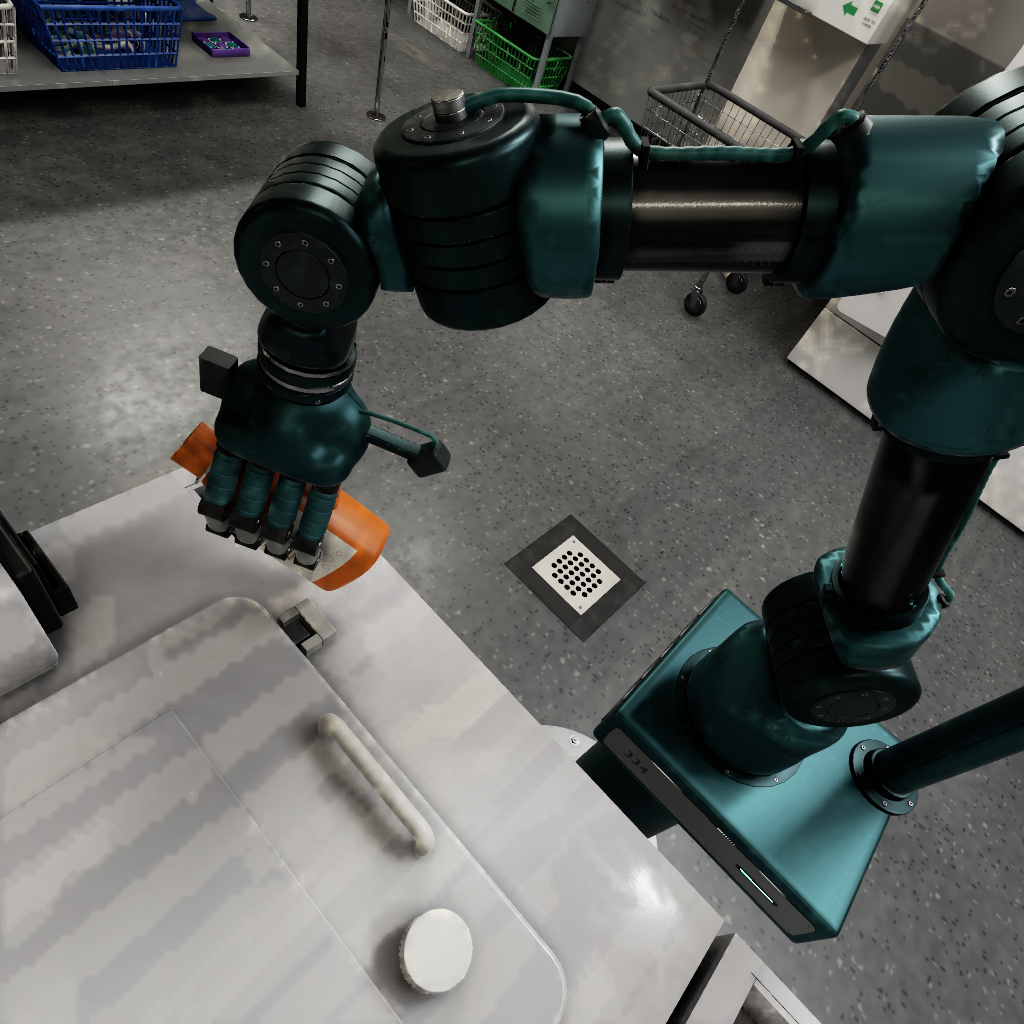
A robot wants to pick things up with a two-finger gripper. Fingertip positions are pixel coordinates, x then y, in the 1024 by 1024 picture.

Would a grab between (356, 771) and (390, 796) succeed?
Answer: No

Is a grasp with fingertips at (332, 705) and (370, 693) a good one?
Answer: No

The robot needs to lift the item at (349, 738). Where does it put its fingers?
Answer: [[355, 800], [391, 769]]

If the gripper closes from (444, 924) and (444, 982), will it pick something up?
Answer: No

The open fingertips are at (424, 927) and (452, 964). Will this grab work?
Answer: No

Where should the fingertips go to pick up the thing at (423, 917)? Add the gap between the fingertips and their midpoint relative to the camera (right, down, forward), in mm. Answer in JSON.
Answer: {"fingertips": [[416, 899], [450, 1008]], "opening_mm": 69, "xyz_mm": [-56, 309, 455]}

